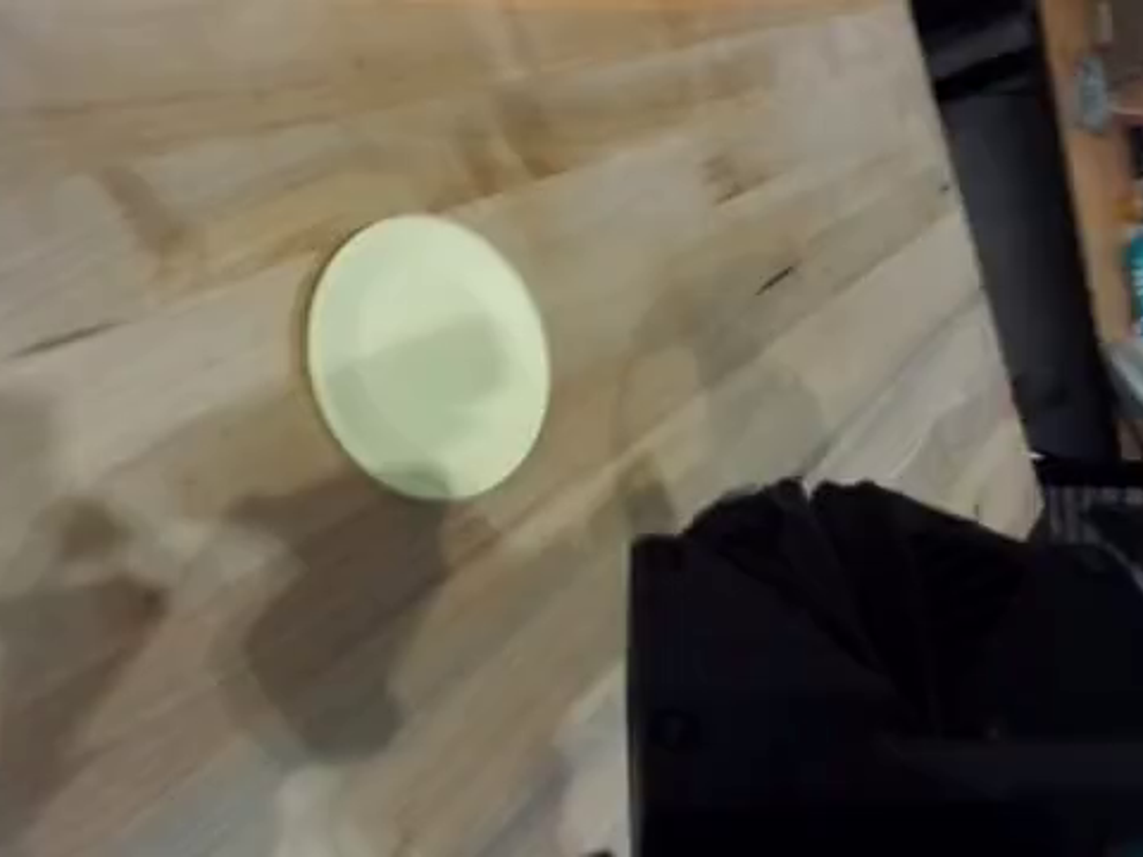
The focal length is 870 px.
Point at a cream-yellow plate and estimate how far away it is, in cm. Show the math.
Position in the image: (429, 343)
Edges: (428, 217), (428, 498)
Apparent size = 498 - 217 = 281 px
Real size ≈ 11.5 cm
Distance from the camera = focal length × real size / apparent size = 870 × 11.5 / 281 = 35.6 cm
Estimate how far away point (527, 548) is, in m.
0.382
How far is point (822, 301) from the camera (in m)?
0.593
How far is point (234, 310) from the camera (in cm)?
30.1
